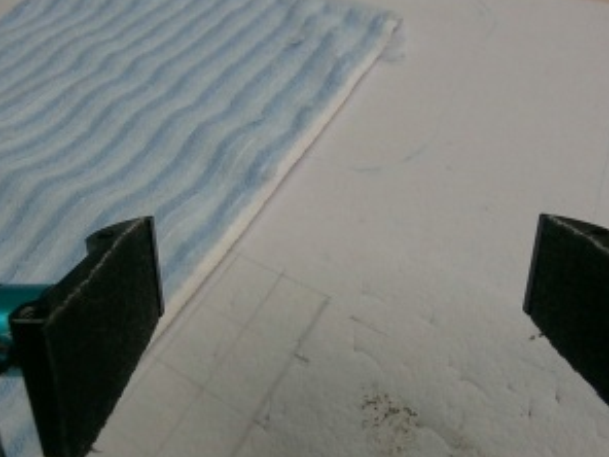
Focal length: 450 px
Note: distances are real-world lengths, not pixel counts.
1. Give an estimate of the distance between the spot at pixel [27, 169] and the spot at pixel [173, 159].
7.1 cm
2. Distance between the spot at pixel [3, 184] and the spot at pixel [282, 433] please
17.3 cm
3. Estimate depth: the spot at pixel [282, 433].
13.3 cm
